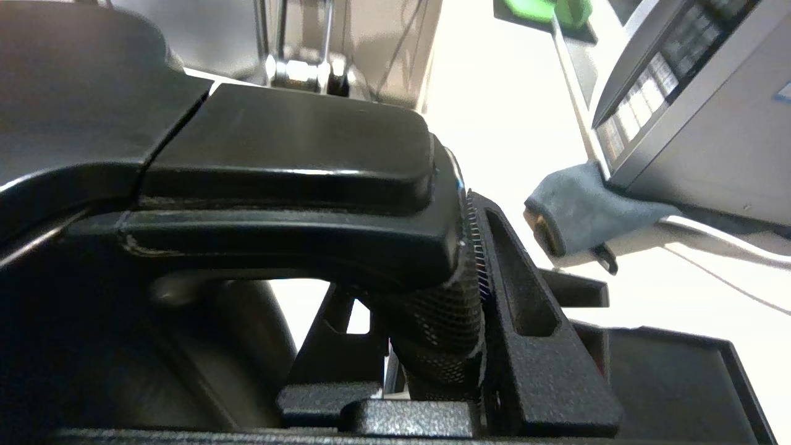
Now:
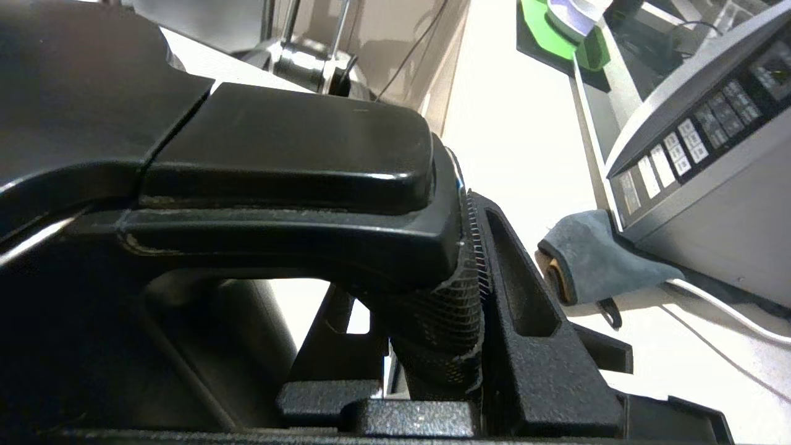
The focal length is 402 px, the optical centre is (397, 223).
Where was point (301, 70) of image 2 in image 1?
[297, 83]
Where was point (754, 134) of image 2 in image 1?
[717, 53]
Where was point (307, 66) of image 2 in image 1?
[302, 78]
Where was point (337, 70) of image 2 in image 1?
[333, 76]
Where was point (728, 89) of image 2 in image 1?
[691, 13]
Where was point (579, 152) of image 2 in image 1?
[567, 108]
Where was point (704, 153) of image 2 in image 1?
[675, 83]
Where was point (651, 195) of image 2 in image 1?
[632, 136]
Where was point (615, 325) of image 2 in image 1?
[612, 270]
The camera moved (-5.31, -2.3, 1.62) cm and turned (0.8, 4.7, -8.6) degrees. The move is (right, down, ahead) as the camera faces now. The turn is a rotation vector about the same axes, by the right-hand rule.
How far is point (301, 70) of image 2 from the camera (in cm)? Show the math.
Match in image 1: (297, 83)
Lens distortion: small
Without the rotation = (297, 83) rotated by (-0.8, -4.7, 8.6) degrees = (284, 70)
Disparity in x = 284 - 301 = -17 px
Pixels from centre = 284 - 397 = -113 px
Depth = (focal length * move right - pixels from centre * move ahead) / disparity = (402 * (-5.31) - (-113) * 1.62) / (-17) = (-2134.62 - (-183.06)) / (-17) = -1951.56 / (-17) = 114.8 cm
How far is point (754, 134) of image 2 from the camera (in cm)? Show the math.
Match in image 1: (717, 53)
Lens distortion: small
Without the rotation = (717, 53) rotated by (-0.8, -4.7, 8.6) degrees = (685, 114)
Disparity in x = 685 - 754 = -69 px
Pixels from centre = 685 - 397 = 288 px
Depth = (focal length * move right - pixels from centre * move ahead) / disparity = (402 * (-5.31) - 288 * 1.62) / (-69) = (-2134.62 - 466.56) / (-69) = -2601.18 / (-69) = 37.7 cm
